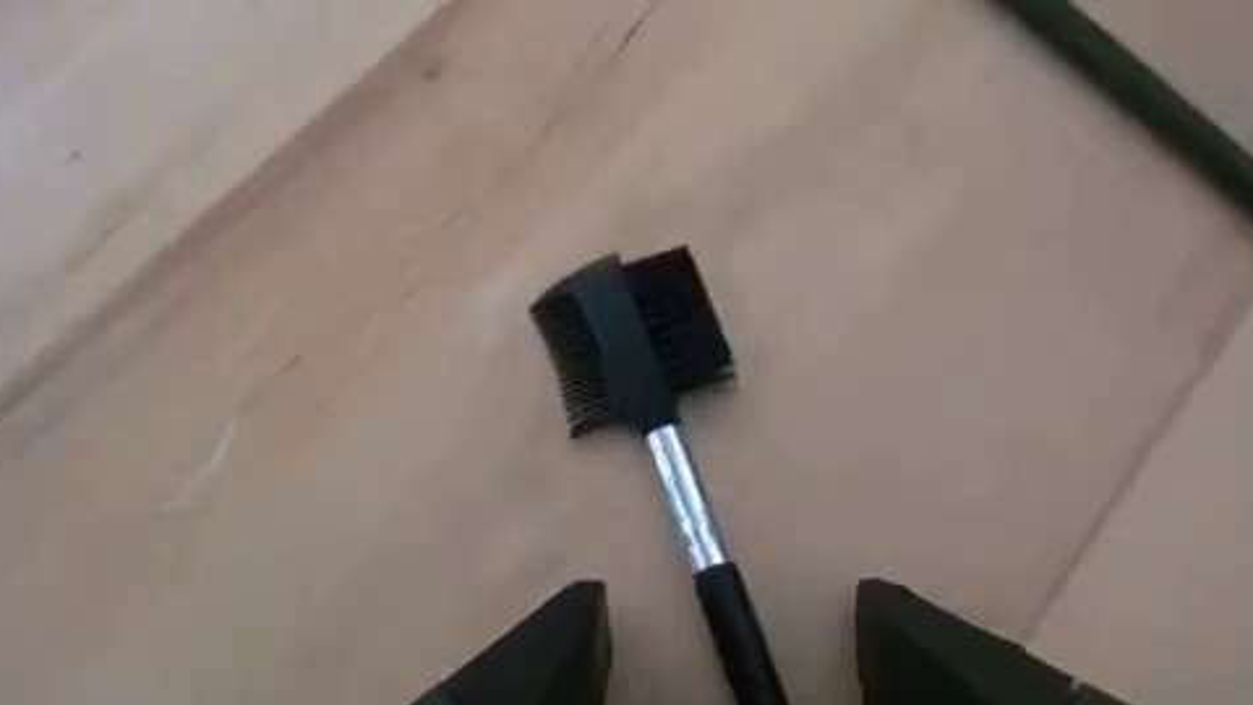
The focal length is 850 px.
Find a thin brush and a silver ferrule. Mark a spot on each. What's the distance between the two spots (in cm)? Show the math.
Thin brush: pixel (630, 322), depth ~ 11.5 cm
Silver ferrule: pixel (682, 484), depth ~ 11.3 cm
Gap across the image ~ 2.3 cm
Depth gap = 11.5 - 11.3 = 0.2 cm
Distance = sqrt(gap across the image**2 + depth gap**2) = sqrt(2.3**2 + 0.2**2) = 2.3 cm
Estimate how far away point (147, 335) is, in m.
0.126
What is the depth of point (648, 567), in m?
0.114
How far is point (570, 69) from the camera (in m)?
0.141
